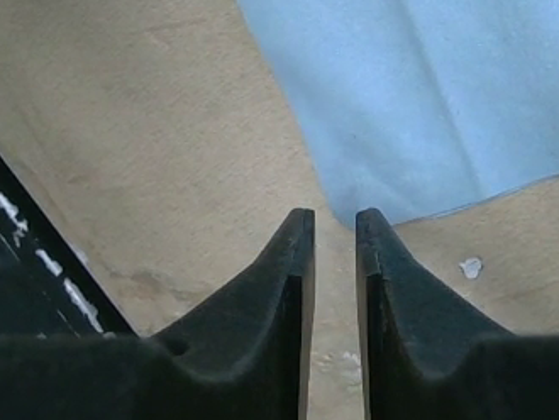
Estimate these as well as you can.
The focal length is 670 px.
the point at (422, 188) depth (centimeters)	15.8
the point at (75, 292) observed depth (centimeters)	20.4
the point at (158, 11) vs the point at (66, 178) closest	point at (158, 11)
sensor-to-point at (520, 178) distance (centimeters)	14.9
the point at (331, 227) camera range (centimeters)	17.2
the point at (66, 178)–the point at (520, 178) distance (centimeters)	12.3
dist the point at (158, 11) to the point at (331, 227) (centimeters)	7.0
